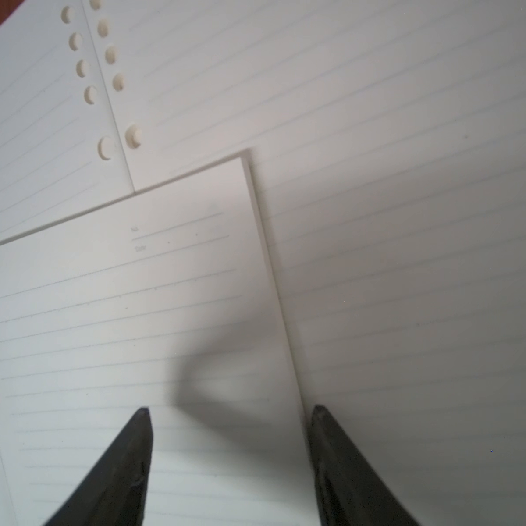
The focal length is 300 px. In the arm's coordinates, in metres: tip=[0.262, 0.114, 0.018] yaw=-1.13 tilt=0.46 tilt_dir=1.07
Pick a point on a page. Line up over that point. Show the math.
Page: at (122, 318)
Where the gripper would land: (246, 416)
Offset right in the image ≈ -0.049 m
Offset up in the image ≈ 0.028 m
Image right, in the arm's axes = (cos(yaw), sin(yaw)) = (cos(-1.13), sin(-1.13)) = (0.427, -0.904)
Image up, in the arm's axes = (-sin(yaw), cos(yaw)) = (0.904, 0.427)
Move = offset right × image right + offset up × image up = -0.049 × (0.427, -0.904) + 0.028 × (0.904, 0.427) = (0.004, 0.056) m
Target = tip + move = (0.262, 0.114) + (0.004, 0.056) = (0.266, 0.170) m
Distance to move = √(0.004² + 0.056²) = 0.056 m
Lined up before the move (within 0.02 m)? 0.056 ≥ 0.02, so no
